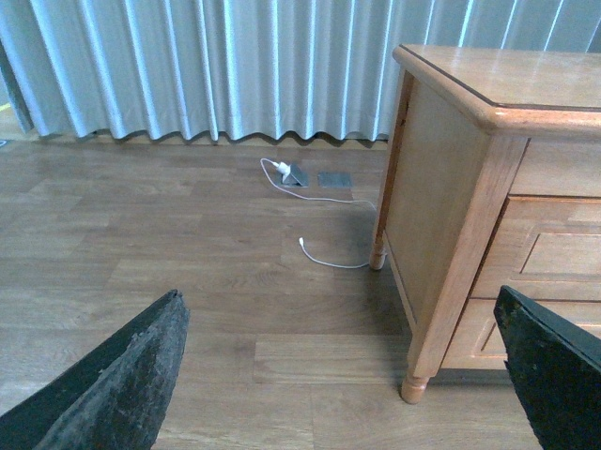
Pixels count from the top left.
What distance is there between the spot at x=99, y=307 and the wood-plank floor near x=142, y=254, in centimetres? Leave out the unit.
19.2
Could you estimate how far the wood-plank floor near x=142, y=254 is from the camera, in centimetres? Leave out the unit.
97.8
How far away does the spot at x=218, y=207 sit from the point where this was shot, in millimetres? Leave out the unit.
1184
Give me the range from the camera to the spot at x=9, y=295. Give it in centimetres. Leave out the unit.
84.7
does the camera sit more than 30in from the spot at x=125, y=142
yes
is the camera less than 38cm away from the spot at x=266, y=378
no
